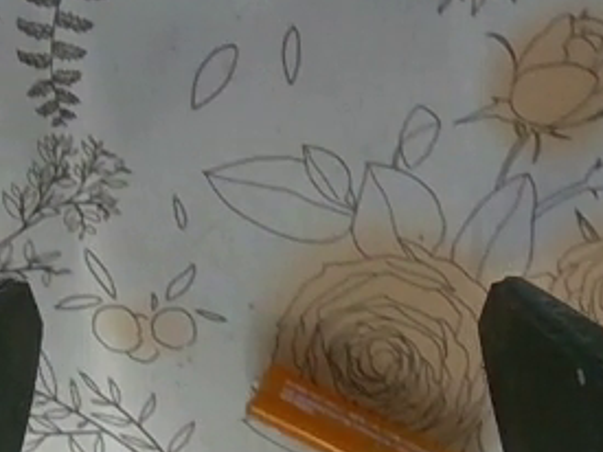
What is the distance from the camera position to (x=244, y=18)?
0.15 metres

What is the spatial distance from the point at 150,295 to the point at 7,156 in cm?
3.5

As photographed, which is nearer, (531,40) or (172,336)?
(531,40)

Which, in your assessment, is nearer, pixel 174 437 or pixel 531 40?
pixel 531 40

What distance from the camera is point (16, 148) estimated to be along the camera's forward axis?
6.42 inches

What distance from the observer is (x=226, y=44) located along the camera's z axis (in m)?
0.15

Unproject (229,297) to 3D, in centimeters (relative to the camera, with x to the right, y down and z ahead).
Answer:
(-1.3, 1.2, 16.7)

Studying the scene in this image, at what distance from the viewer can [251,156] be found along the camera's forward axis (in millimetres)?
158

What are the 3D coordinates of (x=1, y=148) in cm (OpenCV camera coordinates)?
(-5.3, -1.4, 16.3)

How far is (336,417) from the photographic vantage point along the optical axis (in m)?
0.16

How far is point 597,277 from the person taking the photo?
15.8cm

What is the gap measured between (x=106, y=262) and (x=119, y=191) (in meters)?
0.01

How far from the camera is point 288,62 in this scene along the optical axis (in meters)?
0.15

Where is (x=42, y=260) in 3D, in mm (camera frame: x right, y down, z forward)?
(-47, 6, 169)

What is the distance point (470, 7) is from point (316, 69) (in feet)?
0.09

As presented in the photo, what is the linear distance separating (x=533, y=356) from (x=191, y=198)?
0.07 meters

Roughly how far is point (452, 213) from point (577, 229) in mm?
20

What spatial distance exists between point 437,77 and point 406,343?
1.81 inches

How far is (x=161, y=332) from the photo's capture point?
17.0 cm

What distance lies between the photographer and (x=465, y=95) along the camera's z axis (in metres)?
0.15
